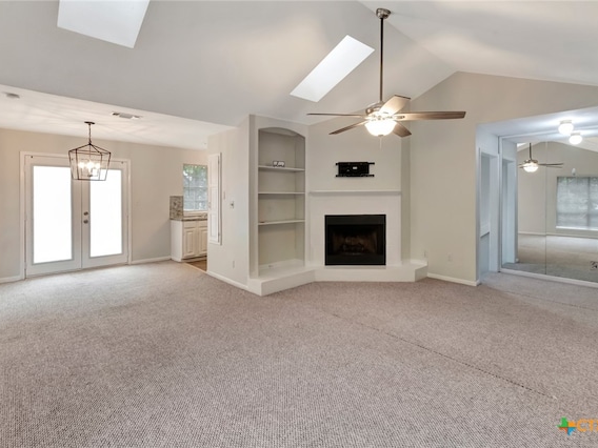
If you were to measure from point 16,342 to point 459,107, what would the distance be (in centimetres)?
662

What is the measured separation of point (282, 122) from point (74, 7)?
121 inches

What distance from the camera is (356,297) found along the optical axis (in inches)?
187

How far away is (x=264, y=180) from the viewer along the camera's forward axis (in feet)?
18.7

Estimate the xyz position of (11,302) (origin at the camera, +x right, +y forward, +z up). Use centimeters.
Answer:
(-403, 470, -110)

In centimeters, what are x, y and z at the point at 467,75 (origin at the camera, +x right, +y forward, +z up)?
(275, 516, 242)

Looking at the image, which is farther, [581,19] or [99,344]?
[99,344]

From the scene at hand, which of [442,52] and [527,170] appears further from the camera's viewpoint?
[527,170]

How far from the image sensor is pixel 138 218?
7412 millimetres

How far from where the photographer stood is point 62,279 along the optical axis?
5974 mm

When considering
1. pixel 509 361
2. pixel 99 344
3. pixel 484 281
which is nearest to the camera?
pixel 509 361

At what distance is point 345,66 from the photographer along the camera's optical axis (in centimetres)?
467

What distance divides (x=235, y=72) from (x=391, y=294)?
3759 mm

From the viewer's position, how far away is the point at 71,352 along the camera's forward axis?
3173 mm

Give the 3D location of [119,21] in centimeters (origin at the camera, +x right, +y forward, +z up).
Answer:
(-171, 316, 194)

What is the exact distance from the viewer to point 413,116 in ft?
10.7

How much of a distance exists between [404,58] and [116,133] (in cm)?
525

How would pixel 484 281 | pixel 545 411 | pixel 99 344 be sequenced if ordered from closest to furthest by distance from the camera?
pixel 545 411, pixel 99 344, pixel 484 281

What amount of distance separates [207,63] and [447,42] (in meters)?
2.97

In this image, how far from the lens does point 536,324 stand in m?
3.64

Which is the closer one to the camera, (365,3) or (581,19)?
(581,19)

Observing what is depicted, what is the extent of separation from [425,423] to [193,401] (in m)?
1.62

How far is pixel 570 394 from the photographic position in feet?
7.74
